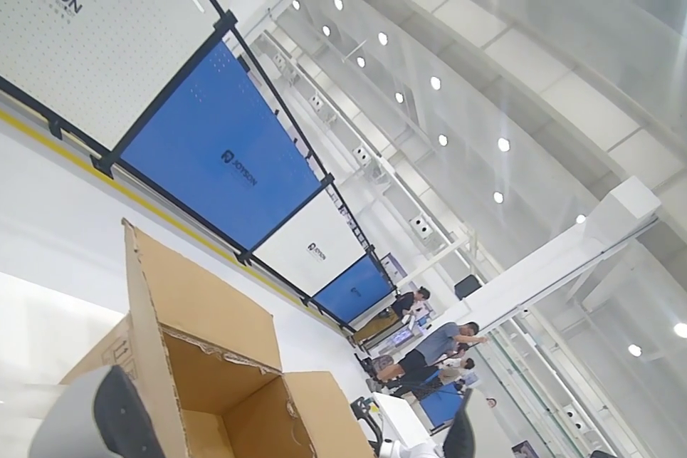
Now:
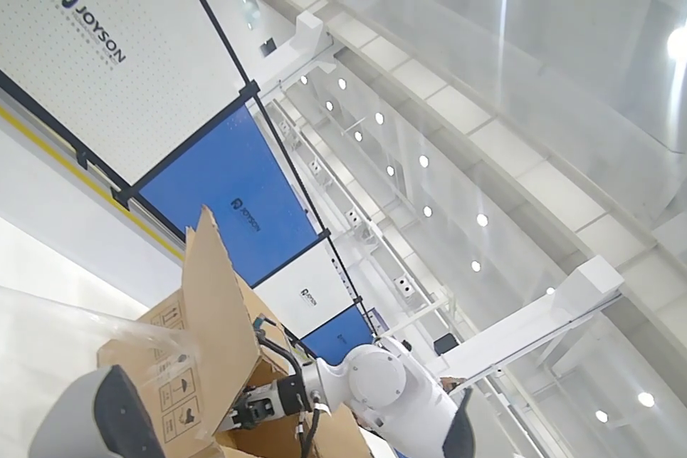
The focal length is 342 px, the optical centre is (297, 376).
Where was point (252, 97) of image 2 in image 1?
[229, 30]
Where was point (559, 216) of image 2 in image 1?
[588, 135]
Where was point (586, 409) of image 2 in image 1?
[618, 344]
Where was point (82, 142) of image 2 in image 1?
[51, 110]
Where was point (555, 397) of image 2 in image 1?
[585, 333]
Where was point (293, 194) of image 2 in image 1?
[289, 138]
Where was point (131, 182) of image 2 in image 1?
[110, 147]
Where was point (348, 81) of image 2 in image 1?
[345, 1]
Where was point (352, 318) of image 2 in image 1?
[365, 269]
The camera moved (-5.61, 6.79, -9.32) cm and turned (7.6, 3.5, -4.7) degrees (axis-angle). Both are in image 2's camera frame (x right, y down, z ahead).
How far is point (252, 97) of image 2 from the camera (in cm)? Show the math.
Match in image 1: (229, 30)
Lens distortion: too large to triangulate
Estimated depth ≈ 210.1 cm
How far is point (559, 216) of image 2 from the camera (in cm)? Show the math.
Match in image 1: (588, 135)
Lens distortion: too large to triangulate
Estimated depth ≈ 469.6 cm
